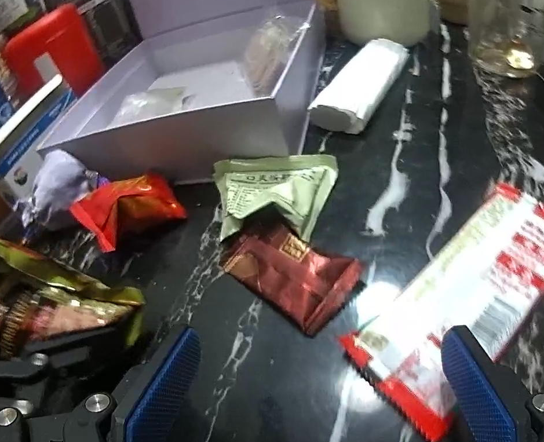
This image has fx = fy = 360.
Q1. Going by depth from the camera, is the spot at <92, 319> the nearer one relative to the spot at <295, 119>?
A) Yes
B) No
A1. A

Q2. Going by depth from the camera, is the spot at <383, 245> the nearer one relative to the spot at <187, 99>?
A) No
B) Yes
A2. B

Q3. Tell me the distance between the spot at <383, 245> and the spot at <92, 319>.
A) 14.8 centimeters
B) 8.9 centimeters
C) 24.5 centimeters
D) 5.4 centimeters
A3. A

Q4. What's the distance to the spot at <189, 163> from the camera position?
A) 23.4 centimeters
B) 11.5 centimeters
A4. A

